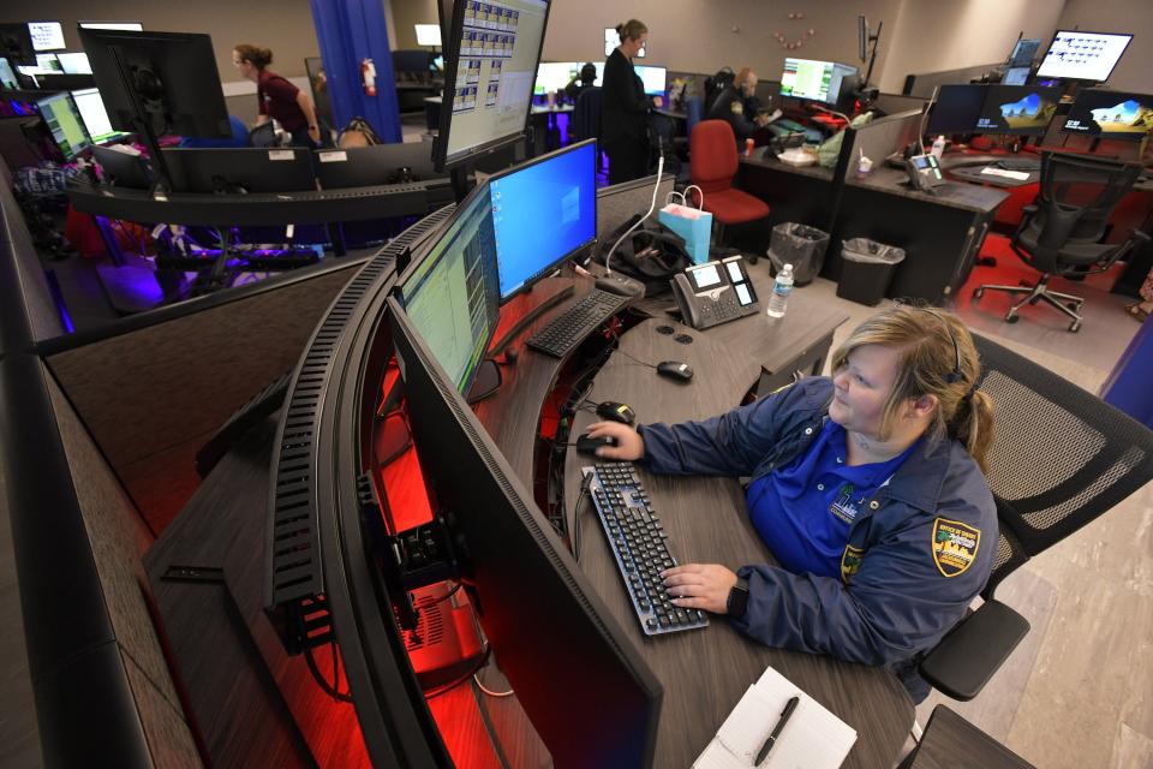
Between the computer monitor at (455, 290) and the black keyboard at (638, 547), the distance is 57 centimetres.
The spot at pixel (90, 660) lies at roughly 63 centimetres from the camera.
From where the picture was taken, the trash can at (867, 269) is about 308 centimetres away.
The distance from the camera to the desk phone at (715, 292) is 186 centimetres.
